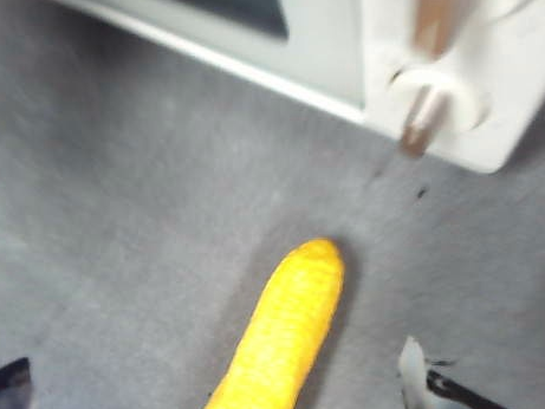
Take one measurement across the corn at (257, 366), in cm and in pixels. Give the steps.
Actual size: about 3.5 cm
Opposite edges: (234, 355), (299, 387)
Size in pixels = sqrt((299 - 234)^2 + (387 - 355)^2) = 72 px
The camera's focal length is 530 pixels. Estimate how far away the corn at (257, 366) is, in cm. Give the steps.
Distance = focal length * actual size / size in pixels = 530 * 3.5 / 72 = 25.8 cm
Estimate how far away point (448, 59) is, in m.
0.173
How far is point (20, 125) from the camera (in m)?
0.344
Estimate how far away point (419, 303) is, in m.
0.266
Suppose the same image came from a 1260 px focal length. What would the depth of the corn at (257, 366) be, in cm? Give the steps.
Distance = focal length * actual size / size in pixels = 1260 * 3.5 / 72 = 61.2 cm
